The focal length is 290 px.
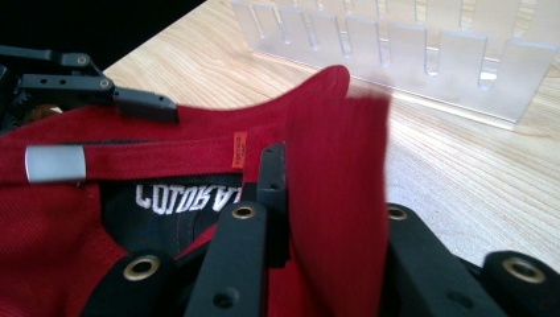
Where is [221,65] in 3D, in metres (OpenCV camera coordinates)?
(-0.076, -0.122, 0.376)

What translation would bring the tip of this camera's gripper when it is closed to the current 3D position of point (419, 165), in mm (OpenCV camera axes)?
(98, -1, 105)

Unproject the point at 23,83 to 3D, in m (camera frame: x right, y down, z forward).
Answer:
(-0.143, -0.041, 0.159)

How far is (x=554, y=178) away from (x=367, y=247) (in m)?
0.198

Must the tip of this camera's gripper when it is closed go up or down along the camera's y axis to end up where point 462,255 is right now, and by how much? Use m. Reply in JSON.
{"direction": "down", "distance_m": 0.054}

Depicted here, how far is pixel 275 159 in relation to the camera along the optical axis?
10.7 cm

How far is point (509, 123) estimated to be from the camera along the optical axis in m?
0.216

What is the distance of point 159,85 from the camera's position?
39.1 cm

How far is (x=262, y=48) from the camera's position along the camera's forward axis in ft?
1.160

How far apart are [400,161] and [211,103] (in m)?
0.217

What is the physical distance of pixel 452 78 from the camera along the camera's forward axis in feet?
0.719

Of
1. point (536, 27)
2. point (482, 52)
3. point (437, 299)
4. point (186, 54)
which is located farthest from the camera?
point (186, 54)

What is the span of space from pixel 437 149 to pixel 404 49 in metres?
0.083

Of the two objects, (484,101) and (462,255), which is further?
(484,101)

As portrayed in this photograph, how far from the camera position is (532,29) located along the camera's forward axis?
0.706 feet

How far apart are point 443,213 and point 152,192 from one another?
198 mm

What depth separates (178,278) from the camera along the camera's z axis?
0.062m

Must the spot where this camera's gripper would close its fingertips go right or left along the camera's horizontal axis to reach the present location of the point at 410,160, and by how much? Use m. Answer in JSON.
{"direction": "right", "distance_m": 0.092}

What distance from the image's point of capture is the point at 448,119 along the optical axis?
23.4cm

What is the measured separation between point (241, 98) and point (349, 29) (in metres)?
0.137

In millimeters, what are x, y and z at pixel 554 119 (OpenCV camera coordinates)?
(200, -28, 208)

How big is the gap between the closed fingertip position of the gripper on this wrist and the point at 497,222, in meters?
0.151

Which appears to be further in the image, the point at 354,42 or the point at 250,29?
the point at 250,29

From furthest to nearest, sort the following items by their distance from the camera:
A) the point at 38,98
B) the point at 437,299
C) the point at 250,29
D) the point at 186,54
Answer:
the point at 186,54 > the point at 250,29 > the point at 38,98 > the point at 437,299

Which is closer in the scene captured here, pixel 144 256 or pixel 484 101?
pixel 144 256

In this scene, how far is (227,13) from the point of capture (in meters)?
0.453
